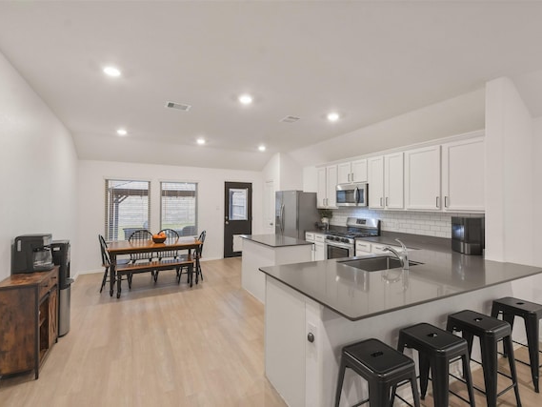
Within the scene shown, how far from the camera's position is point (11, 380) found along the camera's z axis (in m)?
2.19

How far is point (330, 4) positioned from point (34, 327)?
3195 millimetres

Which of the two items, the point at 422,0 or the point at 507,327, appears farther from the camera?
the point at 507,327

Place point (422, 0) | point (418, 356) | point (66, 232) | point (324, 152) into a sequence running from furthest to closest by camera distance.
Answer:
1. point (324, 152)
2. point (66, 232)
3. point (418, 356)
4. point (422, 0)

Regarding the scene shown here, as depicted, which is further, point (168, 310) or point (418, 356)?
point (168, 310)

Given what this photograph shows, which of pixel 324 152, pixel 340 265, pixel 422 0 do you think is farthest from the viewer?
pixel 324 152

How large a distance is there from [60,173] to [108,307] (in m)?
2.05

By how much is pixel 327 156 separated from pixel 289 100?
2613 millimetres

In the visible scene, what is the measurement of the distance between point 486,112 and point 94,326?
4799 millimetres

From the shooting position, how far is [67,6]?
64.3 inches

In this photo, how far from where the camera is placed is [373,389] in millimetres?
1398

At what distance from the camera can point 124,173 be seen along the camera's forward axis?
5918 millimetres

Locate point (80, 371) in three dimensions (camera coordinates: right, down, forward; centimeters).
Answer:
(-165, 145, 232)

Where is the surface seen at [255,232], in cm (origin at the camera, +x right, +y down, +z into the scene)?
(-42, 77, 729)

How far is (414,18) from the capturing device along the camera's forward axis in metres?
1.74

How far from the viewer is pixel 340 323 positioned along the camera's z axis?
5.49 feet

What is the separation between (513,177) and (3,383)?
487 centimetres

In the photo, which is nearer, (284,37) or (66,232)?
(284,37)

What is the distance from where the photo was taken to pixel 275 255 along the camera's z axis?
352 centimetres

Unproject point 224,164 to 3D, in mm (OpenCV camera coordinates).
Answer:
(-1174, -979, 6755)

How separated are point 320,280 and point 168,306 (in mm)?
2719

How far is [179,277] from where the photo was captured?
4.94m

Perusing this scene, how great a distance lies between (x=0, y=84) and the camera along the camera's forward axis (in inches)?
84.7
